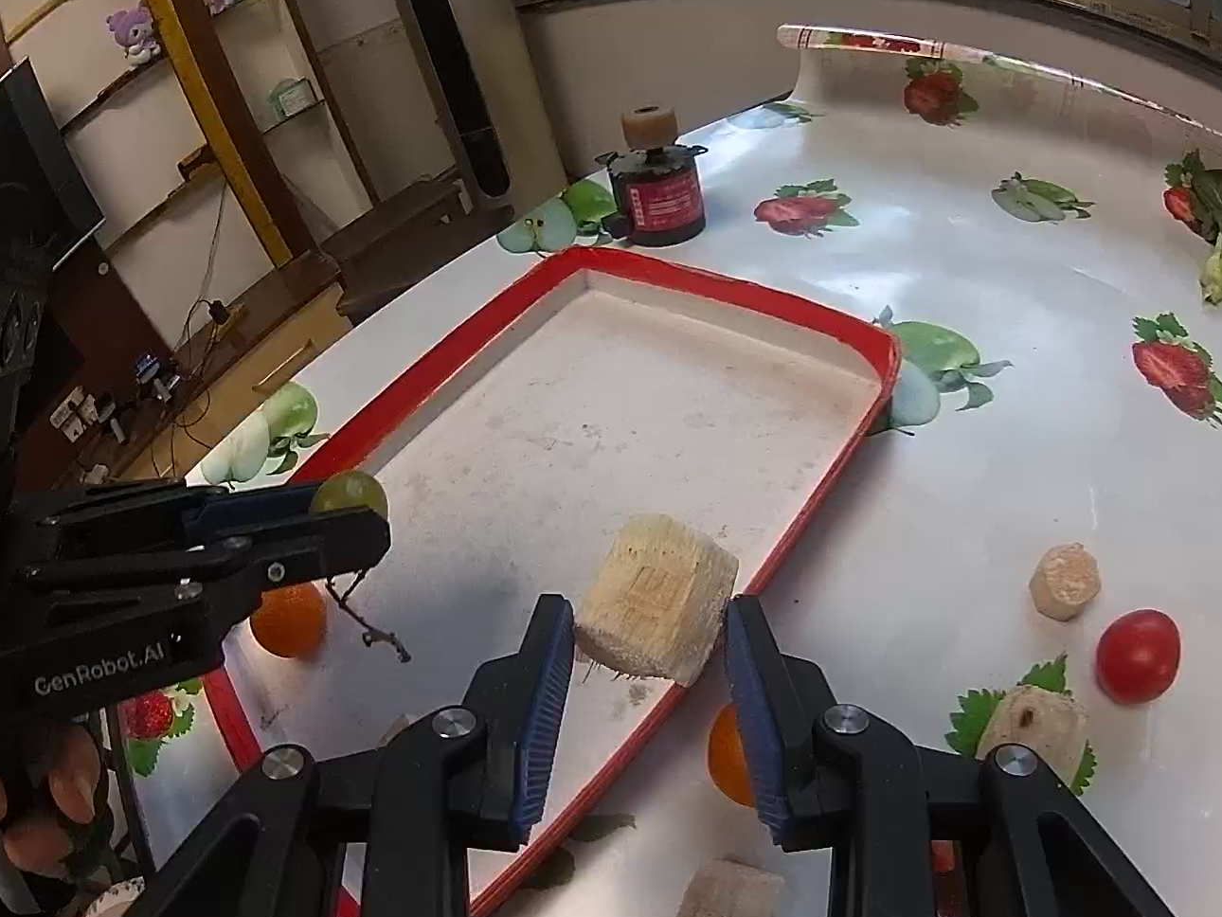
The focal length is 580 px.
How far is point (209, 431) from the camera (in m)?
1.382
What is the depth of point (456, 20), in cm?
133.4
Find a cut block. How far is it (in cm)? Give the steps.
Position in the image: (656, 611)
Edge pixels: (597, 576), (719, 625)
Span in pixels = sqrt((719 - 597)^2 + (625 - 576)^2) = 131 px
Actual span: about 2.8 cm
Distance from the camera = focal length * actual span / span in pixels = 580 * 2.8 / 131 = 12.4 cm
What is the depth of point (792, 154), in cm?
43.5
